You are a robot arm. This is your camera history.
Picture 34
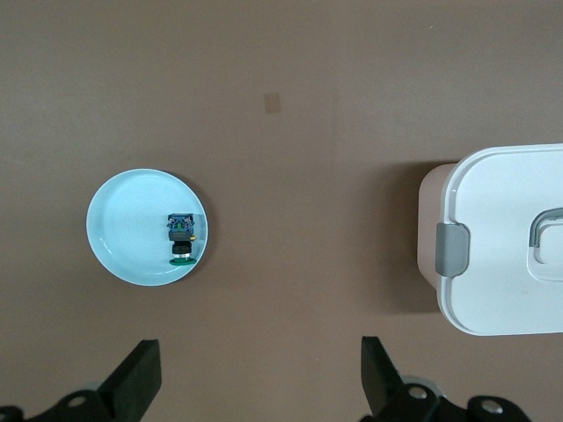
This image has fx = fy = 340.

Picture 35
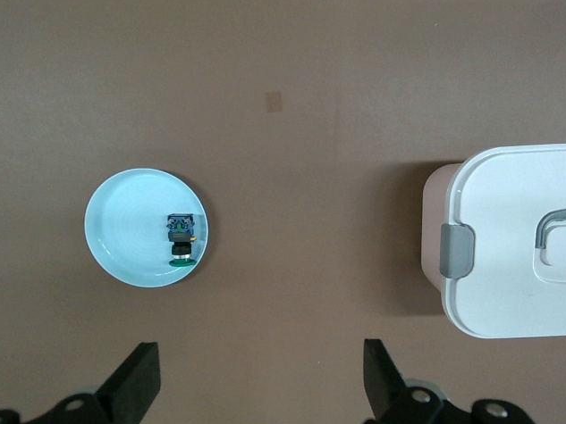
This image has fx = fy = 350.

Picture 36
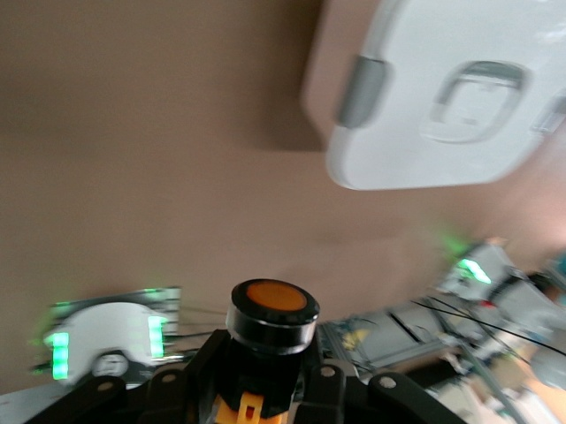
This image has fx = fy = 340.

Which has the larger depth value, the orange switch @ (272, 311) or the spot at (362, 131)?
The spot at (362, 131) sits farther back.
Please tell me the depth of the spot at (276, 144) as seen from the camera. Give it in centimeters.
Approximately 50.2 centimetres.
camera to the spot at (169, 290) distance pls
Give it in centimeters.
It's 63.3 centimetres away.
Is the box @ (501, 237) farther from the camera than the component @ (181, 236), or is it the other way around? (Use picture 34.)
My answer is the component.
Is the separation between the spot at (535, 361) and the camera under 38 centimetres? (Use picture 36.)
No
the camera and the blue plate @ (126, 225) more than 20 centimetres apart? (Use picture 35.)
Yes
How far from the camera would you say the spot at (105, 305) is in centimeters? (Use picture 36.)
About 58.9 centimetres.
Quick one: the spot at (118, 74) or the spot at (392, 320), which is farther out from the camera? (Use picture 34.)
My answer is the spot at (392, 320).
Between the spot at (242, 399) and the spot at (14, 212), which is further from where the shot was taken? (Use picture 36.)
The spot at (14, 212), I'd say.
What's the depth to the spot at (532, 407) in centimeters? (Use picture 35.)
I'd say 60.7 centimetres.
